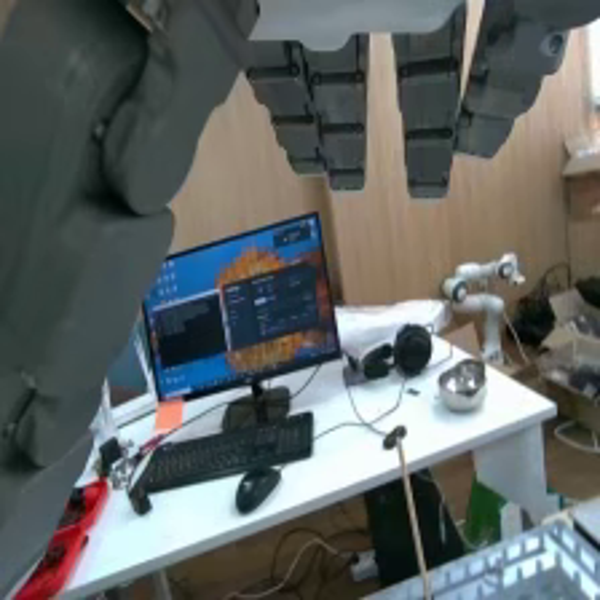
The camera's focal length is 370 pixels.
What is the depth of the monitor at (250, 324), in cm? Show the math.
Real span ≈ 53.3 cm
Edge pixels: (150, 344), (332, 308)
Span in pixels = √((332 - 150)² + (344 - 308)²) = 186 px
Depth = focal length × real span / span in pixels = 370 × 53.3 / 186 = 106.0 cm
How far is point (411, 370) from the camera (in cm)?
103.9
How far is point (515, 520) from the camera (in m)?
1.059
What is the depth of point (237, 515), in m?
0.727
